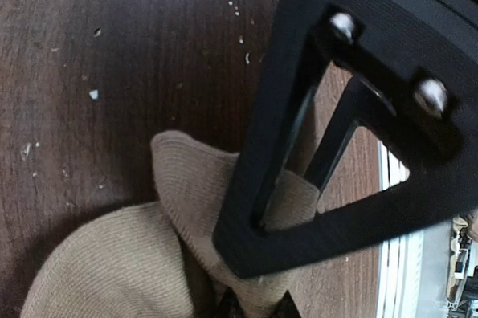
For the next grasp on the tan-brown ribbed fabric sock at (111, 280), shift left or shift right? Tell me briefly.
left
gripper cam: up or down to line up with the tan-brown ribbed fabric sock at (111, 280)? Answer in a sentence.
Shift up, then it points at the tan-brown ribbed fabric sock at (111, 280).
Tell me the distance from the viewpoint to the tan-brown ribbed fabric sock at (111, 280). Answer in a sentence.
I'd estimate 71 millimeters.
